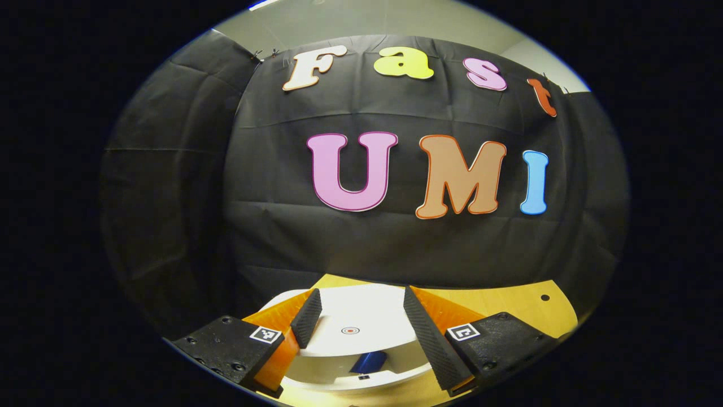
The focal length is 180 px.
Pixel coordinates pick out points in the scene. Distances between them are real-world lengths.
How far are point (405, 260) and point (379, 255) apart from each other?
0.10 meters

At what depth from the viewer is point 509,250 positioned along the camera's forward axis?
0.51 metres

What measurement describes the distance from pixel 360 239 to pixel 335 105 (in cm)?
56.2

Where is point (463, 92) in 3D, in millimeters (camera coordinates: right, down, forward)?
(370, -466, 443)

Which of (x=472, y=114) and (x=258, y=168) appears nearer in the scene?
(x=472, y=114)

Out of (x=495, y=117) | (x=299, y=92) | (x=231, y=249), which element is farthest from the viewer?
(x=231, y=249)

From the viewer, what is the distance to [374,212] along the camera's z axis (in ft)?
1.97

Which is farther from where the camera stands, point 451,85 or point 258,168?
point 258,168

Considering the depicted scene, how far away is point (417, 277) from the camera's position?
630 mm

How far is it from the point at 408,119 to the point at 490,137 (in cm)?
29.7

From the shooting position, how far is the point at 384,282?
65.8 centimetres

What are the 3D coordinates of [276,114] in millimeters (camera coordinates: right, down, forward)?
(-346, -421, 581)

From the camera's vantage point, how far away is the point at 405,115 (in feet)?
1.68

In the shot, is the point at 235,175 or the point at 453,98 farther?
the point at 235,175

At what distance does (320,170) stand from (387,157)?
23.4 centimetres

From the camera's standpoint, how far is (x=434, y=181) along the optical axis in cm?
52.8

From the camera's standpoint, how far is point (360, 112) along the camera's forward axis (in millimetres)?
538

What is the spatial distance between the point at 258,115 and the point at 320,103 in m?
0.29

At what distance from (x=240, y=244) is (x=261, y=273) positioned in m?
0.19

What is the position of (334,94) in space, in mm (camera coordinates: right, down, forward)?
(-100, -468, 541)

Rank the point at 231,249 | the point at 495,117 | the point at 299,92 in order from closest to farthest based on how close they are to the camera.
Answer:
the point at 495,117 → the point at 299,92 → the point at 231,249

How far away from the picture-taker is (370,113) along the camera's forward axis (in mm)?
533

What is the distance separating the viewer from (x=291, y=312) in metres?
0.10
